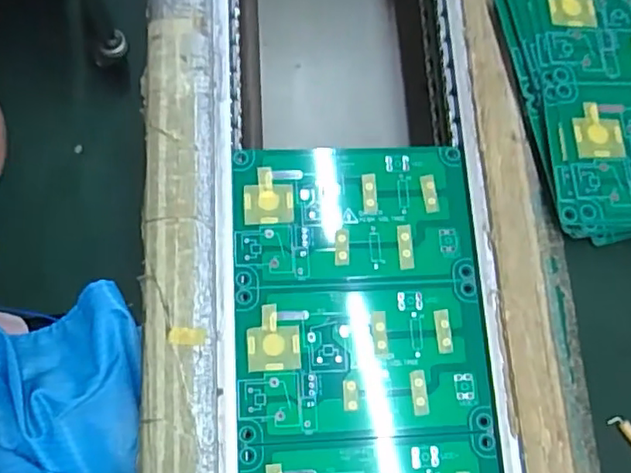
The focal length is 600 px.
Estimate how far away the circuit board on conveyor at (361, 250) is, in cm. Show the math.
Edge pixels: (361, 149), (361, 433)
Actual size: about 16.0 cm
Size in the image = 433 - 149 = 284 px
Distance = focal length * actual size / size in the image = 600 * 16.0 / 284 = 33.8 cm
